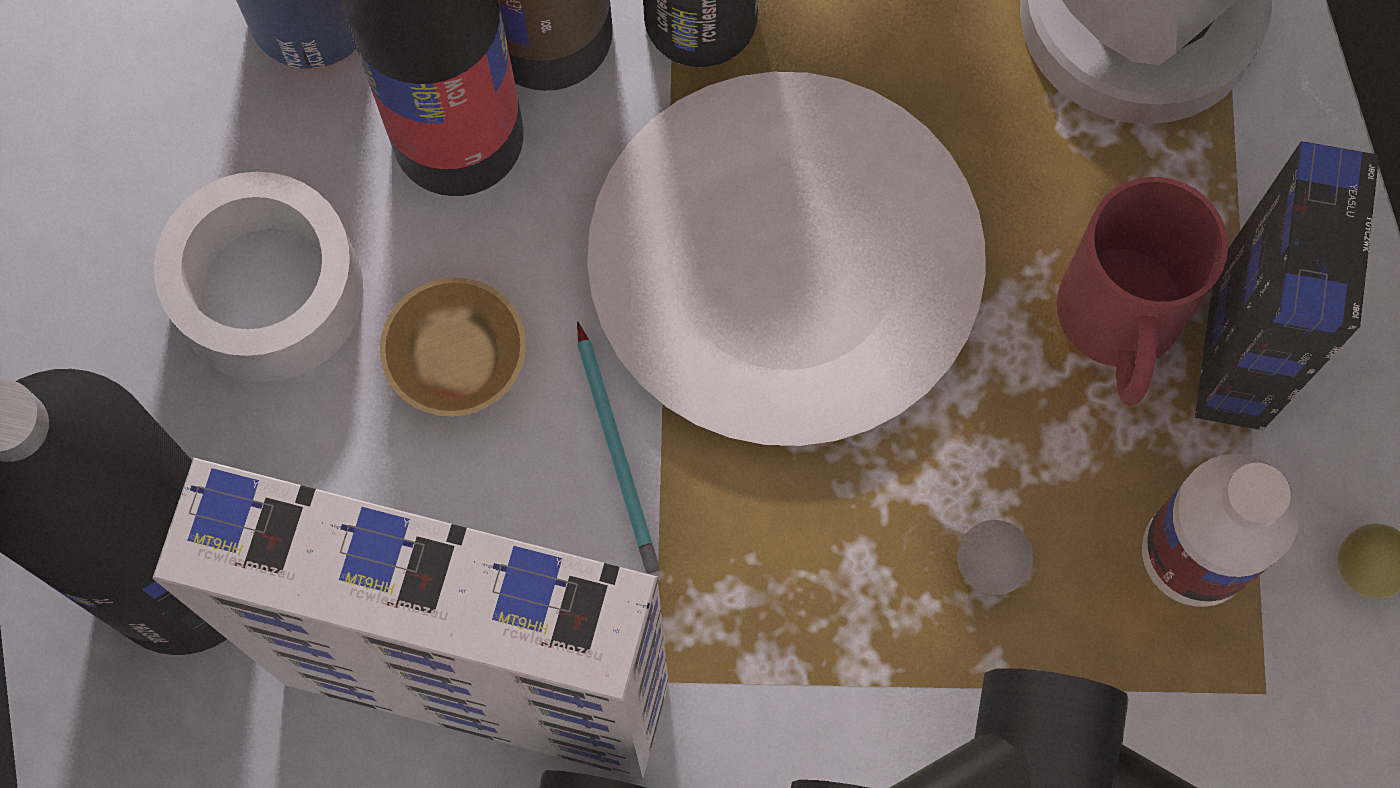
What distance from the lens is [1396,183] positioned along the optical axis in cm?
176.8

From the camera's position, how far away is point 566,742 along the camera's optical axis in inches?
40.77

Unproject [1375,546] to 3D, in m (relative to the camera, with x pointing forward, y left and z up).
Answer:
(1.106, -0.353, -0.080)

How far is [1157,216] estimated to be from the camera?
113.7cm

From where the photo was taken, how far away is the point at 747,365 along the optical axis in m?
1.170

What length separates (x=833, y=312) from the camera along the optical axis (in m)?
1.180

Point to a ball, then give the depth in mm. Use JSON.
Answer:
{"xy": [995, 557], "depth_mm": 1104}

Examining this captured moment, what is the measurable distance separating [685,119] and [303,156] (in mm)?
220

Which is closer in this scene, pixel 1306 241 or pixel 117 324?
pixel 1306 241

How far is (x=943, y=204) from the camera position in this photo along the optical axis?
118.7 cm

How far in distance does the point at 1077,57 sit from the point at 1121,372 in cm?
18.4

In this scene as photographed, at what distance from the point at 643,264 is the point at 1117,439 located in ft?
0.916

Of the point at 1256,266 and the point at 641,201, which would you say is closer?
the point at 1256,266

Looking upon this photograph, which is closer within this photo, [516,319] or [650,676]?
[650,676]

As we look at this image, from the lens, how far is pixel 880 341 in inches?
46.14

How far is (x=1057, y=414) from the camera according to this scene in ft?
3.827

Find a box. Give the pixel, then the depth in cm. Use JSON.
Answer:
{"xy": [423, 616], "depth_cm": 85.1}

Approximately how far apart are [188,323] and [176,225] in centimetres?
5.7

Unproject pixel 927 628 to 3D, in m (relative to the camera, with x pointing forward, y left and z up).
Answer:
(1.133, -0.122, -0.126)
